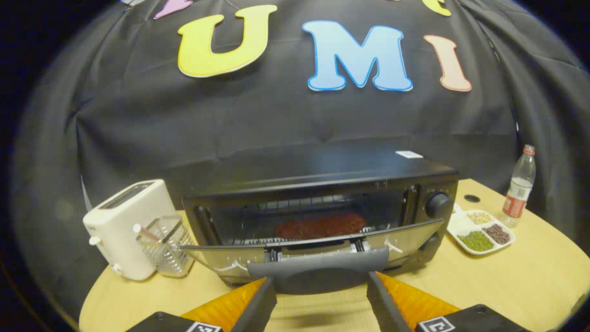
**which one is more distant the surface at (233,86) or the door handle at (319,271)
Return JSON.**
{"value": "surface at (233,86)"}

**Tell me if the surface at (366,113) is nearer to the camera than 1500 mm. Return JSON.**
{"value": true}

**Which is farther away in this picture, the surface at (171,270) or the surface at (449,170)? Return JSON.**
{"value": "surface at (171,270)"}

